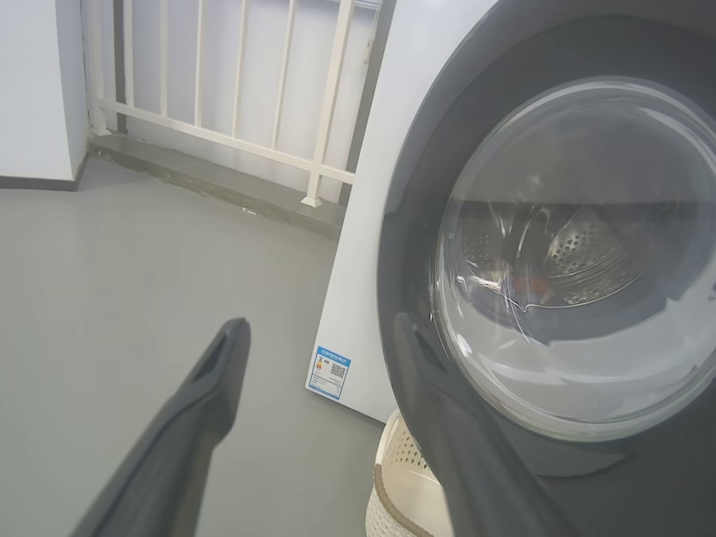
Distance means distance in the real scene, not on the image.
Prompt: Checking: how far is the point at column 279, row 110 from the point at column 191, row 198? Use a full sentence.
Response: The 3D distance between the point at column 279, row 110 and the point at column 191, row 198 comes to 47.3 cm.

Prompt: Checking: how far is the point at column 581, row 245 from the point at column 232, row 506? Use a full sentence.
Response: The 3D distance between the point at column 581, row 245 and the point at column 232, row 506 comes to 58.4 cm.

Prompt: Checking: how far is the point at column 224, row 231 from the point at column 112, row 440? Use a full sentence.
Response: The 3D distance between the point at column 224, row 231 and the point at column 112, row 440 comes to 76.9 cm.

Prompt: Estimate the distance from the camera to the point at column 232, row 506. Use a full sentence.
Response: Relative to the camera, the point at column 232, row 506 sits at a depth of 49.4 cm.

Prompt: How far back from the lens is the point at column 279, row 110? Use a full sentence.
Response: The camera's distance to the point at column 279, row 110 comes out to 117.6 cm.

Prompt: How much distance separates the camera from the point at column 224, row 231? Use a full sentence.
Response: The camera is separated from the point at column 224, row 231 by 118.5 cm.

Prompt: Can you tell if the point at column 191, row 198 is closer to the camera than the point at column 112, row 440? (Y/N)
Response: N

